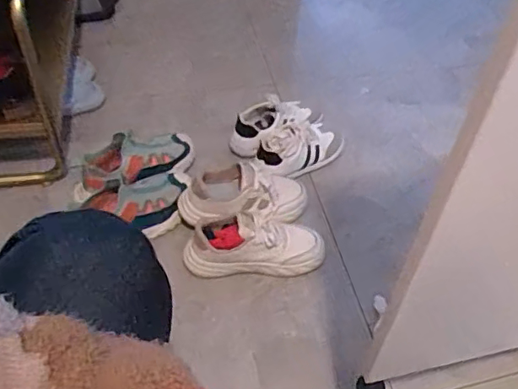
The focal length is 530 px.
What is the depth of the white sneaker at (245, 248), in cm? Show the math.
Opposite edges: (184, 246), (325, 243)
Actual size across the line of sight ~ 24.7 cm
Apparent size = sqrt((325 - 184)**2 + (246 - 243)**2) = 141 px
Distance = focal length * actual size / apparent size = 530 * 24.7 / 141 = 92.8 cm
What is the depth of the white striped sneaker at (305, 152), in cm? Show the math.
Opposite edges: (260, 166), (334, 132)
Actual size across the line of sight ~ 16.9 cm
Apparent size = sqrt((334 - 260)**2 + (166 - 132)**2) = 81 px
Distance = focal length * actual size / apparent size = 530 * 16.9 / 81 = 110.6 cm
